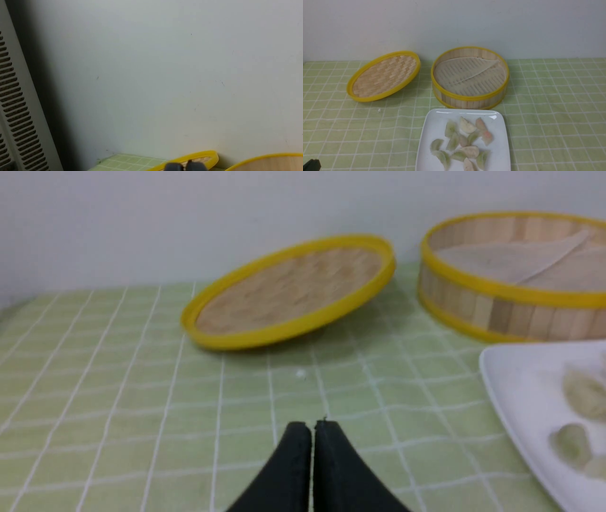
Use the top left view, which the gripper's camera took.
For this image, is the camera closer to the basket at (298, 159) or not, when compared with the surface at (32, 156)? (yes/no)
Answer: yes
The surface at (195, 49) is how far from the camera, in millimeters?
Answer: approximately 803 millimeters
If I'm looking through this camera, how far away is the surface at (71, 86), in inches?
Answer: approximately 48.7 inches
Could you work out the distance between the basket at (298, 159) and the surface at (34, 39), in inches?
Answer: approximately 40.6 inches
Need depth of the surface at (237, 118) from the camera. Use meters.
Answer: approximately 0.776 meters
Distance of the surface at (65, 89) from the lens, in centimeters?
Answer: approximately 127.4 centimeters
